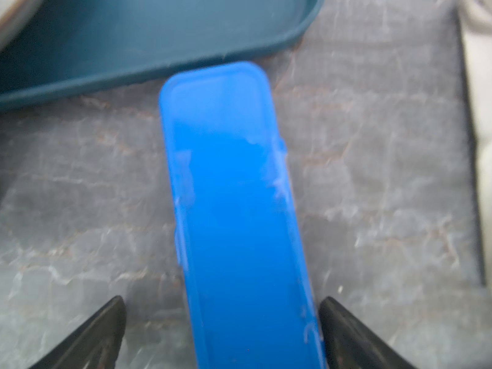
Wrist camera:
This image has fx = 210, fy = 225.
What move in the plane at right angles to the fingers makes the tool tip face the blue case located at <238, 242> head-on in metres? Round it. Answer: The move is 0.01 metres to the right and 0.03 metres up.
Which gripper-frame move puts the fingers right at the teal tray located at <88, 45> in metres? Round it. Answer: 0.07 metres to the left, 0.10 metres up and 0.06 metres forward to get there.
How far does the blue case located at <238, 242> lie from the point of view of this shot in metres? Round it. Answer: 0.08 metres.
